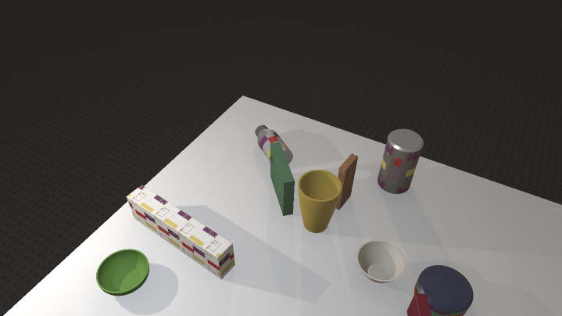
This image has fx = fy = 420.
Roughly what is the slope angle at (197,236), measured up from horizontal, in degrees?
0°
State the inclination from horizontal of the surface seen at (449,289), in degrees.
0°
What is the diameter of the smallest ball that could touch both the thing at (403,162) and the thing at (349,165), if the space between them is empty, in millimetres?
66 millimetres
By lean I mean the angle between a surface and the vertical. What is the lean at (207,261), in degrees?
0°
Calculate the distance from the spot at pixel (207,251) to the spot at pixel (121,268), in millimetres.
165 millimetres
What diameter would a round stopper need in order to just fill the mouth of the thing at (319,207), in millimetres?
69 millimetres
